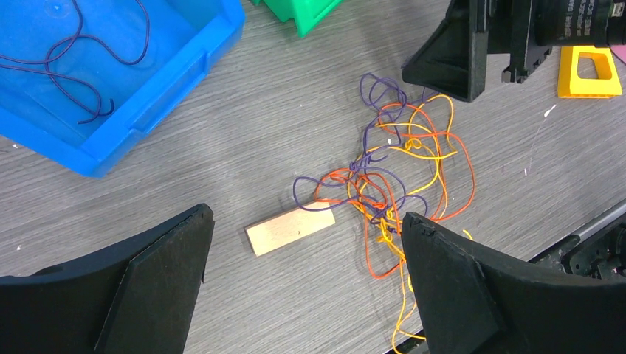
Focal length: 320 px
<question>the move from the small wooden block near (290,231) to the blue bin near (177,82) in camera left/right, up/down, forward/back? Report lengths in metres. Use signs: + is right and down and forward.</question>
<answer>(-0.073, -0.111, -0.054)</answer>
<question>Does the small wooden block near (290,231) measure less than 0.036 m in width? (Y/N)</question>
<answer>Y</answer>
